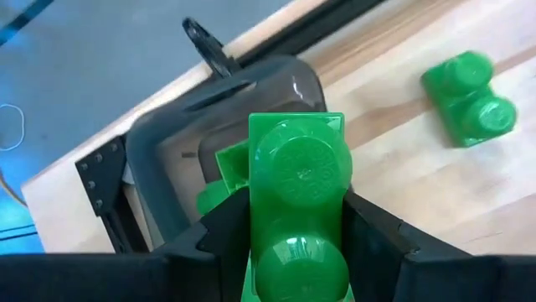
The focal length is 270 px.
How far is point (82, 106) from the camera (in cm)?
136.9
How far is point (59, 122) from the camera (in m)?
1.404
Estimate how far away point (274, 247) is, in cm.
7.9
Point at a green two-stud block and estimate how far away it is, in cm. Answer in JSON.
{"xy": [299, 181], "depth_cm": 8.0}
